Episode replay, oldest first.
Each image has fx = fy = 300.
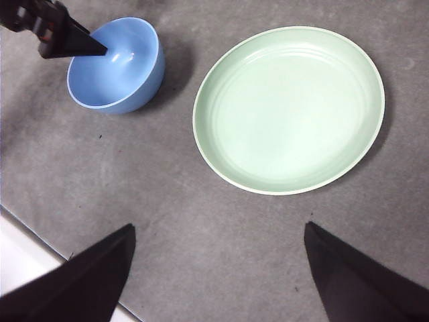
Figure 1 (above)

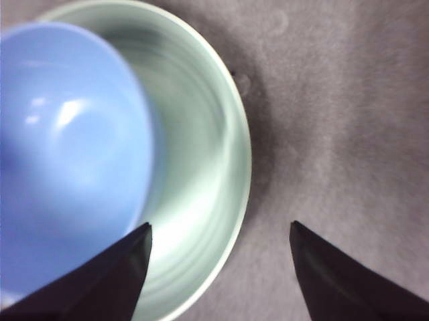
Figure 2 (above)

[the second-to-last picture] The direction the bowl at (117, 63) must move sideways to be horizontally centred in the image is right.
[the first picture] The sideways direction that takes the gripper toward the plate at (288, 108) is right.
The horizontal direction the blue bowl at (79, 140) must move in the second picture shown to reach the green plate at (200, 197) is right.
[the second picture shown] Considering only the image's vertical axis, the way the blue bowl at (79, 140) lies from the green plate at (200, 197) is up.
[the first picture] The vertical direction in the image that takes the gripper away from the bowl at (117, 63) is down.
